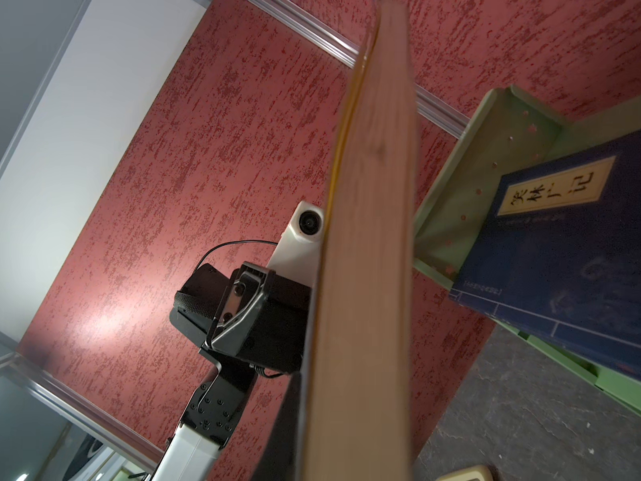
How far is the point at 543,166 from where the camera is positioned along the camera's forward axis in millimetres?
235

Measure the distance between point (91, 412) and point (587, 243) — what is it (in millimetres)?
946

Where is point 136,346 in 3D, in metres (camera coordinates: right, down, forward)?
(-0.455, 0.243, 0.659)

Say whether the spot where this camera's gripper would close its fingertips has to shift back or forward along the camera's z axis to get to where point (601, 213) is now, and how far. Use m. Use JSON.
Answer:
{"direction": "forward", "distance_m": 0.073}

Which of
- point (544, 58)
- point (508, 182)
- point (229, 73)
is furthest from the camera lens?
point (229, 73)

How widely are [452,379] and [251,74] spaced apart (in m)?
0.846

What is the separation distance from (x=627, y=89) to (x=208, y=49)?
0.783m

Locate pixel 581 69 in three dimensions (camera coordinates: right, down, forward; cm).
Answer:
(37.8, -23.3, 39.7)

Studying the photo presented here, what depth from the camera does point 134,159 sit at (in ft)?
2.106

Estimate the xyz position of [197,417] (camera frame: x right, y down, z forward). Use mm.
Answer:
(-132, 177, 289)

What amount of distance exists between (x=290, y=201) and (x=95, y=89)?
21.62 inches

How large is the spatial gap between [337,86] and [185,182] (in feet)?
1.405

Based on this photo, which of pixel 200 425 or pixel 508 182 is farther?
pixel 200 425

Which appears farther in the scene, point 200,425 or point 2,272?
point 2,272

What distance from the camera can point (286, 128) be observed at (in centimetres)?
64.7

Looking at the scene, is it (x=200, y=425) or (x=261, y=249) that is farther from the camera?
(x=261, y=249)

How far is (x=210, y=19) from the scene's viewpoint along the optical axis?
2.079 ft

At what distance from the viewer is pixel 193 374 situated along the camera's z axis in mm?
664

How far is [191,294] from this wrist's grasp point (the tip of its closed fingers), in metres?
0.229

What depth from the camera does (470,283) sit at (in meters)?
0.257

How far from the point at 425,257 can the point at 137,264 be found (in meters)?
0.668

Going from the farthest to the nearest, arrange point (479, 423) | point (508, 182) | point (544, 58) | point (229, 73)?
point (229, 73), point (479, 423), point (544, 58), point (508, 182)

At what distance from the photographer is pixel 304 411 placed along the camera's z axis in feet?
0.238

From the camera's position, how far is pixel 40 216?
0.658 m

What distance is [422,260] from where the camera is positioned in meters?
0.290

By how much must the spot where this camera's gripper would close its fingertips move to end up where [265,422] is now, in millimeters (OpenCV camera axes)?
(-132, 369, 574)

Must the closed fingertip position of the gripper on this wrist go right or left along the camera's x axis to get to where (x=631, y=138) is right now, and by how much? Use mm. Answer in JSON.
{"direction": "right", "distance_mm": 195}
